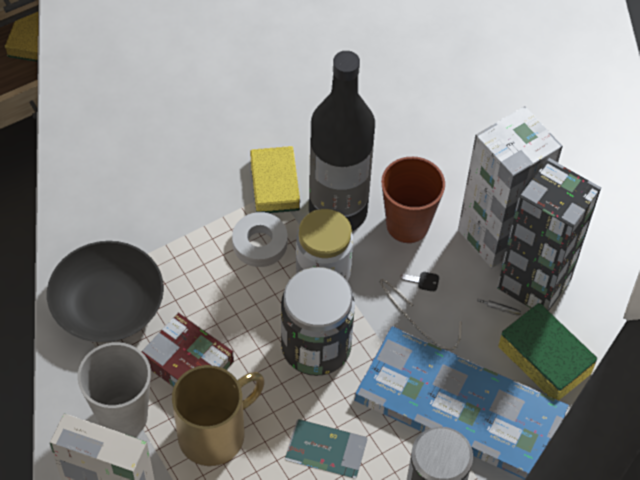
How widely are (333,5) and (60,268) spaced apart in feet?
1.83

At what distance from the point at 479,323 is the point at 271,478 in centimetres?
32.3

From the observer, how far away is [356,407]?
1.75 meters

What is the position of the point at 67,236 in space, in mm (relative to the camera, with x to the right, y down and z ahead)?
(-317, -4, 1864)

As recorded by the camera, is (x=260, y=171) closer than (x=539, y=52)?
Yes

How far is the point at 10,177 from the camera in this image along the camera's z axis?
2.63 m

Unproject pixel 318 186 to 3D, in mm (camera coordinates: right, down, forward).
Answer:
(-2, -65, 1801)

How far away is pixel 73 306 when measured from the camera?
5.921 ft

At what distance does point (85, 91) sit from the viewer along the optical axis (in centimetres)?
198.4

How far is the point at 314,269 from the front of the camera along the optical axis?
1.70 metres

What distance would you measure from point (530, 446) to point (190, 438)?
0.39m

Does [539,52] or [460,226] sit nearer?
[460,226]

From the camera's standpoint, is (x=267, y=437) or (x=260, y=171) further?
(x=260, y=171)

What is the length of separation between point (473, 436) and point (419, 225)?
0.28m

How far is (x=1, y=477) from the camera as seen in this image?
2.33 m

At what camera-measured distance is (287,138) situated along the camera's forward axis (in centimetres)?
195.0

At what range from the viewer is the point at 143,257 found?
181.8cm
